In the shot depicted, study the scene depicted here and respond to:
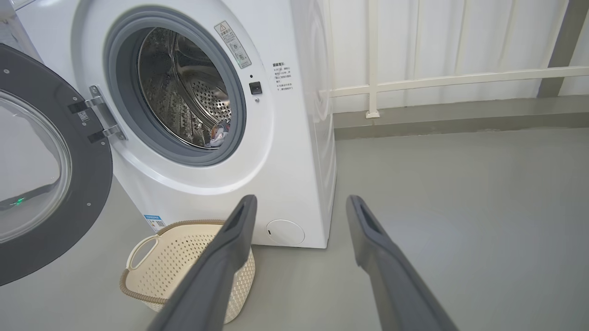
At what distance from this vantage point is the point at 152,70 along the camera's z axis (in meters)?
0.646

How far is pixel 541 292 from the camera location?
435 mm

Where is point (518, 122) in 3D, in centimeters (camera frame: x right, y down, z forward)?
(104.5, -19.2, 100.7)

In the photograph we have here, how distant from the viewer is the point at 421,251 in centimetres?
57.6

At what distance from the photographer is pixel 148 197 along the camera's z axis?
0.648m

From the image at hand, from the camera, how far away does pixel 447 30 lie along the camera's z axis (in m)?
0.976

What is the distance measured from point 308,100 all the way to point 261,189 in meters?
0.236

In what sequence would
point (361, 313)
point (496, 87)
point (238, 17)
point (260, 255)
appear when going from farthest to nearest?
point (496, 87) → point (260, 255) → point (361, 313) → point (238, 17)

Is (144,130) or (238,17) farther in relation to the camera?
(144,130)

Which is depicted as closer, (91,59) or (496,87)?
(91,59)

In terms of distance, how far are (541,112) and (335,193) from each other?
103.8 centimetres

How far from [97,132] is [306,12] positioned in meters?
0.529

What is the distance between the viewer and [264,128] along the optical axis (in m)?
0.470

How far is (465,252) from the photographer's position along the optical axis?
550 millimetres

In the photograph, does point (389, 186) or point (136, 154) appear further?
point (389, 186)

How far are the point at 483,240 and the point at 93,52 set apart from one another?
1014 millimetres

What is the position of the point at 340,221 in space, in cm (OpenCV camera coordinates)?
(15.0, 18.3, 72.0)

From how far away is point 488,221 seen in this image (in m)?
0.613

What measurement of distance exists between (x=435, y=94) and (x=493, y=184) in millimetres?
614

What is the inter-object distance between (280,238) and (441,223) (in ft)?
1.526

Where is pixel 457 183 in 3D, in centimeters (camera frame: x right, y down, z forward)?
(57.5, 6.9, 78.2)

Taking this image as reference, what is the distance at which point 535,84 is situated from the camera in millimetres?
1059

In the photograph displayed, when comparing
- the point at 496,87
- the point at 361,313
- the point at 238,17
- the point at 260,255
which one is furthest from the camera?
the point at 496,87
